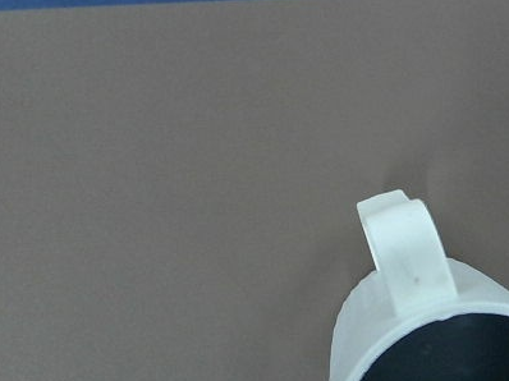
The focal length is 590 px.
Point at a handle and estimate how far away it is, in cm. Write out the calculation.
Pixel: (398, 225)
Edges: (375, 260), (439, 239)
Size in pixels = √((439 - 375)² + (260 - 239)²) = 67 px
True size ≈ 1.9 cm
Depth = focal length × true size / size in pixels = 590 × 1.9 / 67 = 16.7 cm
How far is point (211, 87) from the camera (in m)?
0.245
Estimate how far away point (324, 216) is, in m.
0.246
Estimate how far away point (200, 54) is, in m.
0.245
